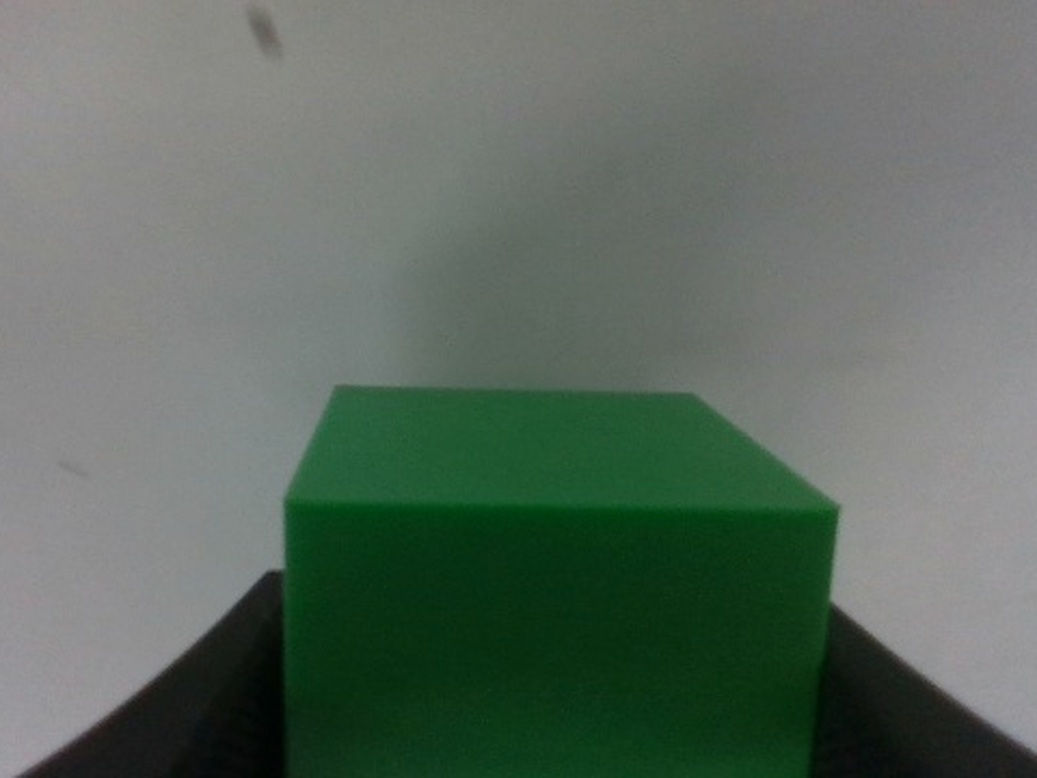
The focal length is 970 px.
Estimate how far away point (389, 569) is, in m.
0.104
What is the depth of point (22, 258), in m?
0.144
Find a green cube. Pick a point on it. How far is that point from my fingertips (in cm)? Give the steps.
Where the fingertips would meet: at (519, 657), depth ≈ 11.9 cm
Green cube: at (562, 550), depth ≈ 10.5 cm
Ahead = object depth - fingertip depth = 10.5 - 11.9 = -1.4 cm
Right of the fingertips ≈ 0.4 cm
Down from the fingertips ≈ -1.5 cm
Total distance = √(ahead² + right² + down²) = √((-1.4)² + 0.4² + (-1.5)²) = 2.1 cm
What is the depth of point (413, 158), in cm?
14.6
